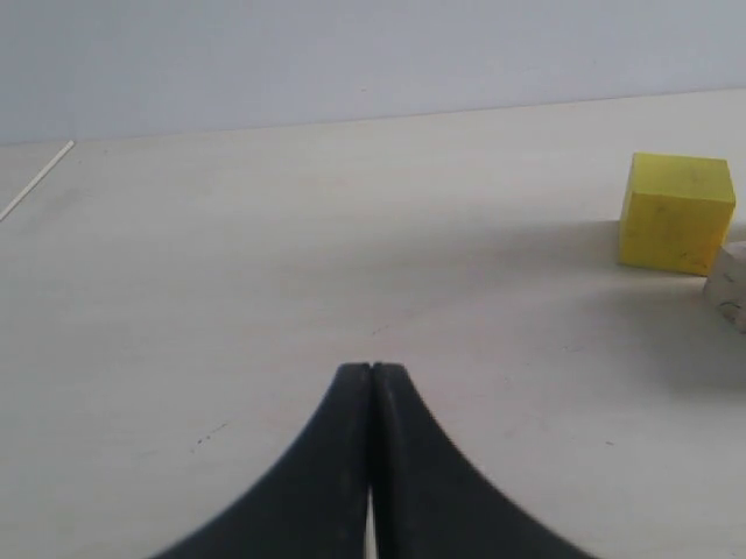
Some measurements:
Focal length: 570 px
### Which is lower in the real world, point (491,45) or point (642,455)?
point (642,455)

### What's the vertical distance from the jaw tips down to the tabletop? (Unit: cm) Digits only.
16.7

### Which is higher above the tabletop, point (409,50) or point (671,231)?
point (409,50)

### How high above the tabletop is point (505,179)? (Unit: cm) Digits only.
0.0

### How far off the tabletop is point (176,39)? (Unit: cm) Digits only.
10.4

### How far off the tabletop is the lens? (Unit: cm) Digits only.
26.3

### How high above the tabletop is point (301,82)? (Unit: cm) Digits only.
4.7

